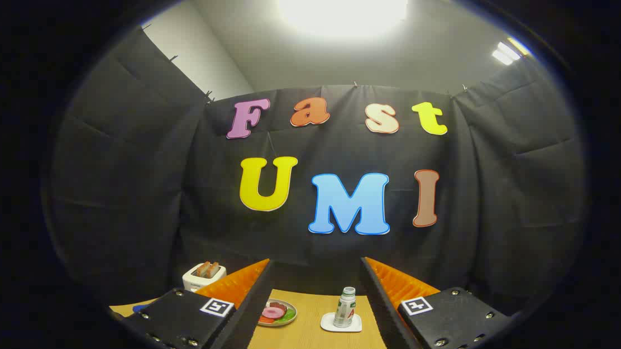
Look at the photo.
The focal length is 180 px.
Could you estimate how far the point at (308, 277) is from the camera? Spell it out.
=> Sixty-eight centimetres.
How much distance separates the camera from the point at (412, 231)? Spell it out.
=> Sixty-five centimetres.
What is the distance between the camera and the point at (278, 168)? Spell it out.
=> Eighty-five centimetres.
how far behind the point at (408, 215), depth-wise, is the point at (321, 111)? Spell it out.
=> Twenty-two centimetres.
Is the point at (317, 213) more distant from the camera than 100 centimetres? (Y/N)
=> N.
What distance separates the point at (333, 165) from the camera? Spell it out.
=> Eighty centimetres.
How far is it from the point at (278, 168) over to the point at (308, 277)? Spell it out.
=> Fifty-nine centimetres.
